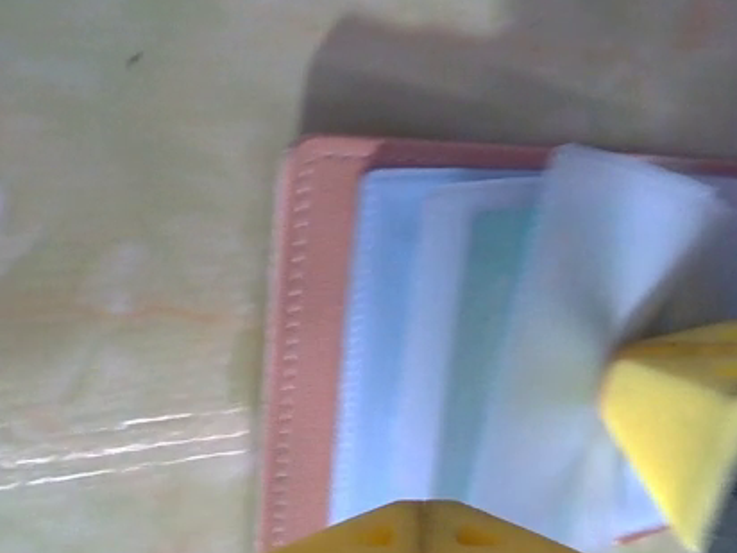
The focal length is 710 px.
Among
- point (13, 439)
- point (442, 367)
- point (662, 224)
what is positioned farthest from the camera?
point (662, 224)

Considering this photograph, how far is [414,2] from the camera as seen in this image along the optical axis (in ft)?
0.394

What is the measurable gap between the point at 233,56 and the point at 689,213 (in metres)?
0.110

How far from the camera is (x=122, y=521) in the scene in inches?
4.93

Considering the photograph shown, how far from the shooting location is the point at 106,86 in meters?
0.103

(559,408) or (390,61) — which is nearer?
(390,61)

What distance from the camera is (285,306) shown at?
0.125m

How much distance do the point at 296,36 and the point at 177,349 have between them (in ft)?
0.181

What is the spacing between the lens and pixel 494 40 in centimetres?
12.9

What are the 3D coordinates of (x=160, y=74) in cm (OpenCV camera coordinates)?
(-3.1, -3.0, 10.6)

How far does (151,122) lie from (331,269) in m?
0.038

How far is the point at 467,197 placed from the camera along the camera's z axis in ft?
0.422

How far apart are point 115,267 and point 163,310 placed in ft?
0.035

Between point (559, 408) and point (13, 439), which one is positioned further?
point (559, 408)

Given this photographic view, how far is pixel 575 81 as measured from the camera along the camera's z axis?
14.0 centimetres

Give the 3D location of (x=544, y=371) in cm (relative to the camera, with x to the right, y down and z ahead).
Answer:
(3.7, 2.0, 14.6)

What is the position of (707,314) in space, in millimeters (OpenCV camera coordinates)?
(89, 10, 178)

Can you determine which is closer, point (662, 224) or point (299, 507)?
point (299, 507)

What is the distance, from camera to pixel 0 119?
3.90 inches

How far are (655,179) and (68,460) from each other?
129 millimetres

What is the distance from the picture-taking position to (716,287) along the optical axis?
177 mm

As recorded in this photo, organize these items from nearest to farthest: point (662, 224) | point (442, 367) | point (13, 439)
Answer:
point (13, 439) → point (442, 367) → point (662, 224)
